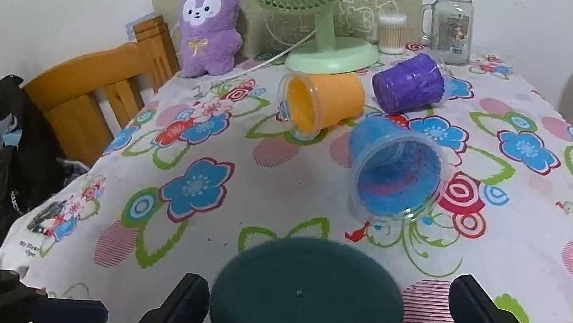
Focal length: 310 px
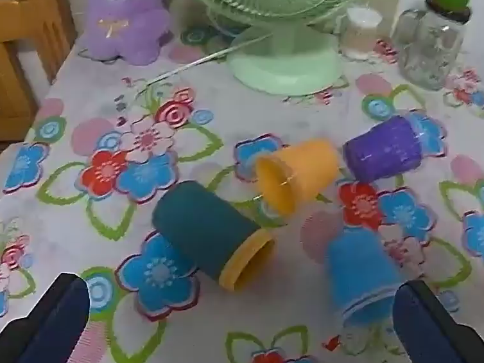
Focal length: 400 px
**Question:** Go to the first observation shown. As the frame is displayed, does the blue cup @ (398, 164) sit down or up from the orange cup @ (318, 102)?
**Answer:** down

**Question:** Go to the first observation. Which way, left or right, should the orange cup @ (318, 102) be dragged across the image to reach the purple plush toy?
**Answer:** left

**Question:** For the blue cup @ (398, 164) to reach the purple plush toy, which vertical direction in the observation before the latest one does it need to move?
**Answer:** up

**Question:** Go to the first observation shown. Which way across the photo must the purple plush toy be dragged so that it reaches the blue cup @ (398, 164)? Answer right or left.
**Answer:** right

